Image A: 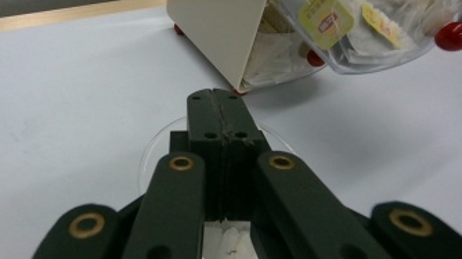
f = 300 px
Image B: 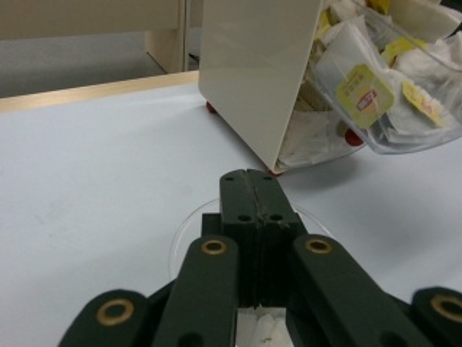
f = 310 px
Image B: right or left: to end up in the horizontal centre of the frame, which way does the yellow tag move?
left

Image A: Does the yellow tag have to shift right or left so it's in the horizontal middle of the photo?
left

